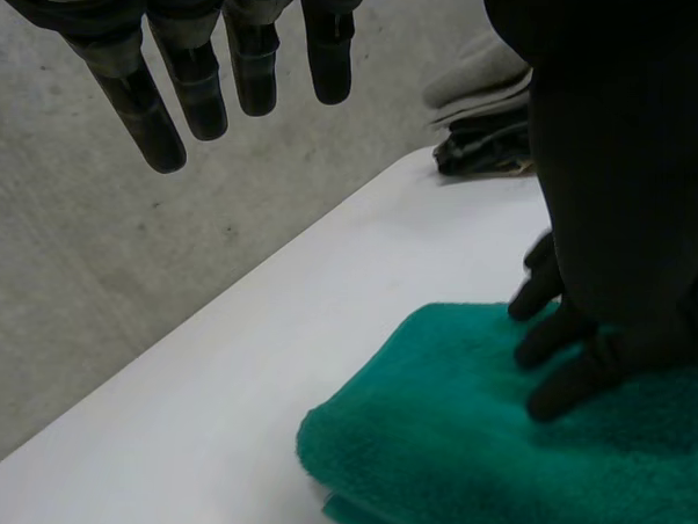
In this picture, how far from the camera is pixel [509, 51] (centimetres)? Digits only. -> 51
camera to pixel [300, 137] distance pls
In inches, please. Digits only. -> 32
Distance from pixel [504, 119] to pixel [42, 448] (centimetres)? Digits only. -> 69
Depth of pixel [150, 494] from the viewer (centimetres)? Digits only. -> 36
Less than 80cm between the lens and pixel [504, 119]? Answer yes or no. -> yes
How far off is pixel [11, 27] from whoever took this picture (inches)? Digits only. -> 22
